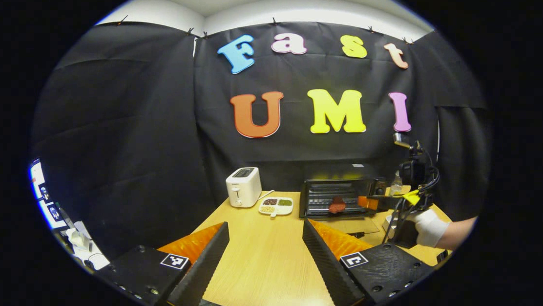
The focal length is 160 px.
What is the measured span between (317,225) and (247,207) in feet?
2.007

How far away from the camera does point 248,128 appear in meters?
0.893

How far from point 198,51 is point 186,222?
1.297 metres

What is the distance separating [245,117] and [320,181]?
598 millimetres

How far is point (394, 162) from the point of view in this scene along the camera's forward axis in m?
0.775

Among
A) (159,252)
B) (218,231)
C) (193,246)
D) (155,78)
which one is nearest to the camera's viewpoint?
(159,252)

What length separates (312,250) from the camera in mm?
107

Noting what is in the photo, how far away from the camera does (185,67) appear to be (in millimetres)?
722

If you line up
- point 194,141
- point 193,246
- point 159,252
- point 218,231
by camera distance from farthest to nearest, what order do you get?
point 194,141 → point 218,231 → point 193,246 → point 159,252

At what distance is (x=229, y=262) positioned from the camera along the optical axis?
339mm

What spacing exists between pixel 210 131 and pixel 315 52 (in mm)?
875

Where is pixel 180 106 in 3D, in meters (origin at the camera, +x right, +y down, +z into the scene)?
(-0.515, -0.304, 0.745)

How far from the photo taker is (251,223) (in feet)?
1.822

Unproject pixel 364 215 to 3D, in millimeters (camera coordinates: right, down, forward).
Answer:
(373, 277, 497)

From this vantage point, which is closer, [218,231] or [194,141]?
[218,231]

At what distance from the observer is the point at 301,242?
42.5cm

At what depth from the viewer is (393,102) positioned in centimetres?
72.1

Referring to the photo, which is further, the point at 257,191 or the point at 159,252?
the point at 257,191

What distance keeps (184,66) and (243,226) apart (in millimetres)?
1041

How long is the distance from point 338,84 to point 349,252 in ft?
3.127

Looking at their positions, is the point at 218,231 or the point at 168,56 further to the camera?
the point at 168,56

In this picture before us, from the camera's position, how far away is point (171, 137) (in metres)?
0.716

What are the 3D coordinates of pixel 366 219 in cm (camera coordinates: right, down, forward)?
(37.8, 29.3, 47.9)
